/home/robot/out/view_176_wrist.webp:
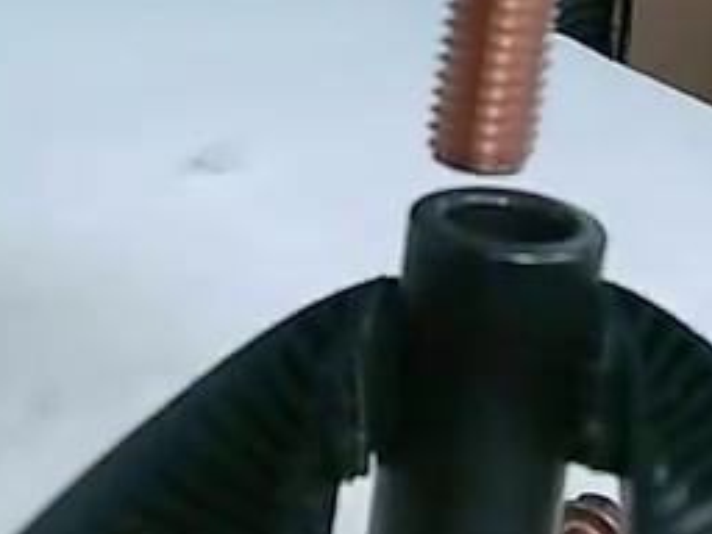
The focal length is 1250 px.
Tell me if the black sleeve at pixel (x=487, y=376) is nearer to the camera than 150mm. Yep.
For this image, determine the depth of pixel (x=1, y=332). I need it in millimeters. 340mm.
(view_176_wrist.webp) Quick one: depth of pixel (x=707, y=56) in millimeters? 1318mm.
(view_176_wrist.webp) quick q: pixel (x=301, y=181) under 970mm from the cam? Yep.
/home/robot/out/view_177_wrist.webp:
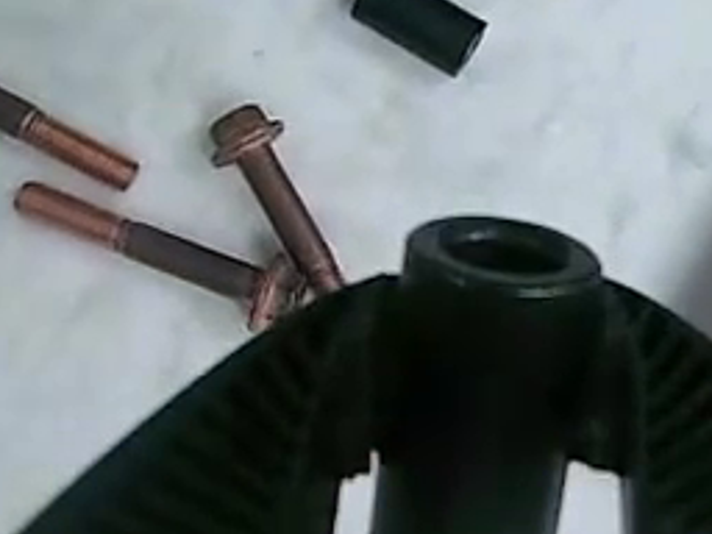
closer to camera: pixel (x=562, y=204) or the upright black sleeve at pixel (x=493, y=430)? The upright black sleeve at pixel (x=493, y=430).
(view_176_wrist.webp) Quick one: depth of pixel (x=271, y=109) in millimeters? 461mm.
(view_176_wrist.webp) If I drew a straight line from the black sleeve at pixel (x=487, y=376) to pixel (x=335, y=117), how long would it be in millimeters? 349mm.
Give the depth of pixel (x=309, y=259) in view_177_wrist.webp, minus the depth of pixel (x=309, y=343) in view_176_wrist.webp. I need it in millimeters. 195mm.
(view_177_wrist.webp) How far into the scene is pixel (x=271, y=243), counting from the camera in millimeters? 324mm.
